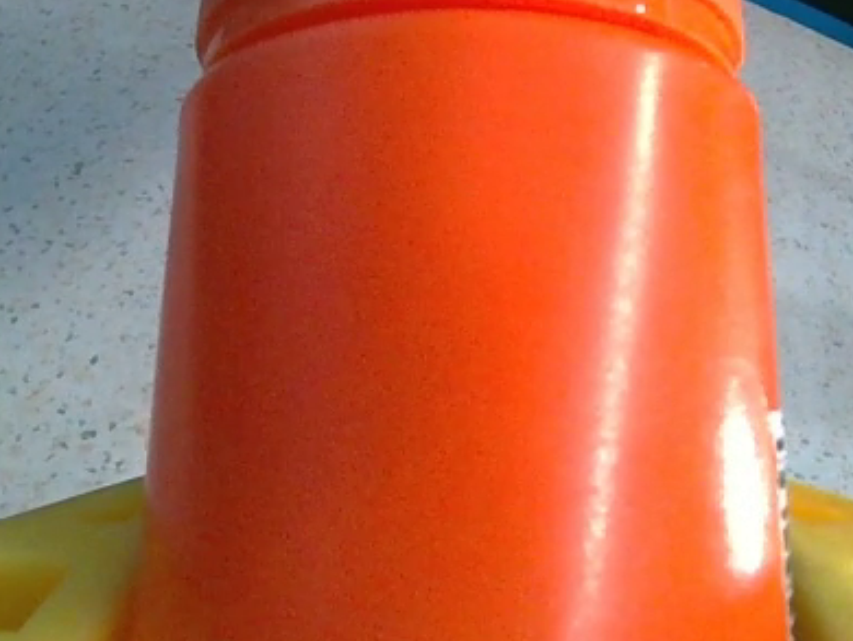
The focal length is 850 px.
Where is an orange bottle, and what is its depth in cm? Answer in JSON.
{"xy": [466, 473], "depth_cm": 5.2}
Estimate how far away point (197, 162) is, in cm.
6.5
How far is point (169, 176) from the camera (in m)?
0.361
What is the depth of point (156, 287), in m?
0.323
